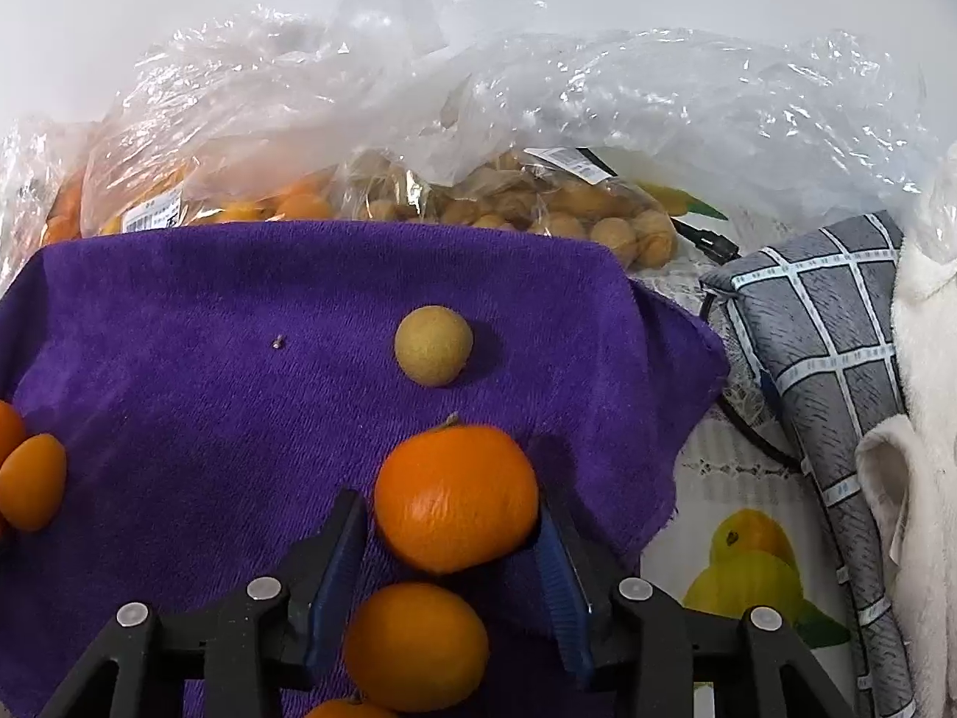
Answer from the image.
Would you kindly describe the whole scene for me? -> A dark two-jawed gripper reaches over a purple cloth, with a bright orange citrus fruit between its jaws. Other orange fruits and a small round brown fruit lie on the cloth, and clear plastic bags of fruit sit behind it. On the right are a grey and white fabric item, a fluffy cream cloth and a pale covering printed with colourful fruit or bird-like shapes.
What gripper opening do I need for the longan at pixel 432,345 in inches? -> A gripper closing on the longan at pixel 432,345 needs an opening of about 1.0 inches.
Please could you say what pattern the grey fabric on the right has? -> It has a check pattern made of pale crossing lines.
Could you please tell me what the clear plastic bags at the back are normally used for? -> Holding and carrying items
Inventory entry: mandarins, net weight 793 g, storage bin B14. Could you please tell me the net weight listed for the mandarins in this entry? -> 793 g
